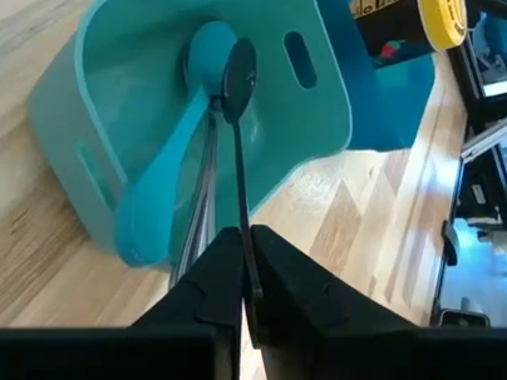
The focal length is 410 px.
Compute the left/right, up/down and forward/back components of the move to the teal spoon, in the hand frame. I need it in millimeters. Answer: 29 mm to the left, 6 mm up and 5 mm forward
